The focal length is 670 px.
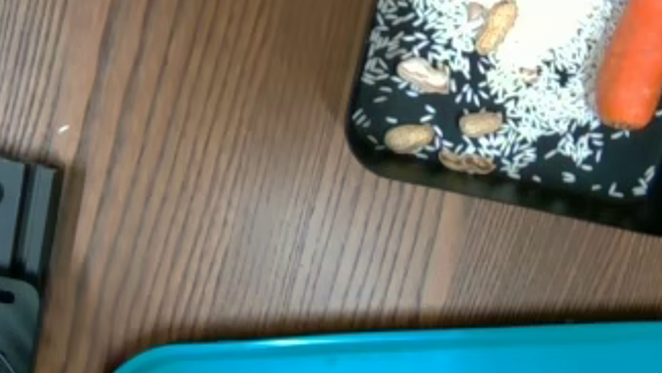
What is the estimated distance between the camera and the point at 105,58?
319mm

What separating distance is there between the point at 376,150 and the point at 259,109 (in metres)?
0.062

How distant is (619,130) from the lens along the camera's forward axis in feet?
1.151

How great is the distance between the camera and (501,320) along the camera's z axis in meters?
0.362

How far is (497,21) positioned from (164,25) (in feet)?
0.521

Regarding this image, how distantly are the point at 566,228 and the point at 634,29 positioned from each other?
10.4 cm

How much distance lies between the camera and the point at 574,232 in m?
0.359

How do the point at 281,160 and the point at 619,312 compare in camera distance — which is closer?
the point at 281,160

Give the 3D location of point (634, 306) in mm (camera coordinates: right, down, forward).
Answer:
(170, 67, 370)

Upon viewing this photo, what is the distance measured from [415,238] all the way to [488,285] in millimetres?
50

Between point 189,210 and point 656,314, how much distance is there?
0.265 metres

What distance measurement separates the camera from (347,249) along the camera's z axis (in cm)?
34.6

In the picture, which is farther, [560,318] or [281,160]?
[560,318]

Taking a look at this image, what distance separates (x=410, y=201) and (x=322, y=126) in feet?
0.197

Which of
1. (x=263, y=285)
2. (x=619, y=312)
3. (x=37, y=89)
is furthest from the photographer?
(x=619, y=312)

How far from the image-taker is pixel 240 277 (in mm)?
342

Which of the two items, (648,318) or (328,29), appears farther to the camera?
(648,318)

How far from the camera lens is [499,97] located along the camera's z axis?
34.0 centimetres

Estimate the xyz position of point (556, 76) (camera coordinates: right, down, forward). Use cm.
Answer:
(11.3, -5.5, 34.2)

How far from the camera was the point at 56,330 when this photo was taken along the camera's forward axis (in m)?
0.334

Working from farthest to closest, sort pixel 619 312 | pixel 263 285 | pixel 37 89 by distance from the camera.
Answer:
1. pixel 619 312
2. pixel 263 285
3. pixel 37 89

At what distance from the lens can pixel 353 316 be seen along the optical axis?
352 mm

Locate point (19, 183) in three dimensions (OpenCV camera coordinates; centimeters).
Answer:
(-14.3, -0.1, 30.4)
